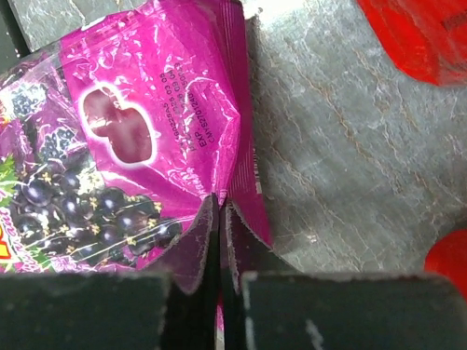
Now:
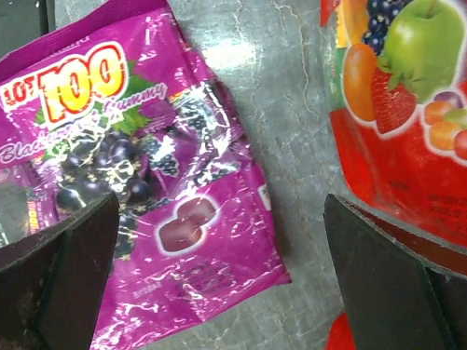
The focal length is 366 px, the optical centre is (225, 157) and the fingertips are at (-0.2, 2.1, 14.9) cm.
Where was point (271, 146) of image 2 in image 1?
[282, 51]
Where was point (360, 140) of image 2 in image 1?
out of view
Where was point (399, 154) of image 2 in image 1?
out of view
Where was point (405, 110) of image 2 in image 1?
out of view
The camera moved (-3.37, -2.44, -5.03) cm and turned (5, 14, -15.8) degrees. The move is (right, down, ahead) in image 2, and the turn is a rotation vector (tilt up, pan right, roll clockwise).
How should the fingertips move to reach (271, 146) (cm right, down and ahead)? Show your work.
In image 1: (282, 51)
Lens distortion: small
Without the rotation = (282, 51) rotated by (-5, -14, 15.8) degrees = (214, 93)
Shift in x = 214 − 271 = -57 px
Pixels from centre = 214 − 225 = -11 px
Depth = (focal length × move right − pixels from centre × move ahead) / shift = (366 × (-3.37) − (-11) × (-5.03)) / (-57) = (-1233.42 − 55.33) / (-57) = -1288.75 / (-57) = 22.6 cm
Right of the camera = (x − centre x) × depth / focal length = (271 − 225) × 22.6 / 366 = 2.8 cm
Down from the camera = (y − centre y) × depth / focal length = (146 − 157) × 22.6 / 366 = -0.7 cm
Offset = (right, down, depth) − fingertips = (2.8, -0.7, 22.6) − (-0.2, 2.1, 14.9) = (3.0, -2.8, 7.7) cm
Would the fingertips close on that exact spot? no
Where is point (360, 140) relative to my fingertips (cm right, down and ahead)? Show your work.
In image 1: out of view, so can't triangulate
Estimated depth ≈ 18.2 cm
Right of the camera = (x − centre x) × depth / focal length = (360 − 225) × 18.2 / 366 = 6.7 cm
Down from the camera = (y − centre y) × depth / focal length = (140 − 157) × 18.2 / 366 = -0.8 cm
Offset = (right, down, depth) − fingertips = (6.7, -0.8, 18.2) − (-0.2, 2.1, 14.9) = (6.9, -2.9, 3.3) cm
Would the fingertips close on that exact spot? no
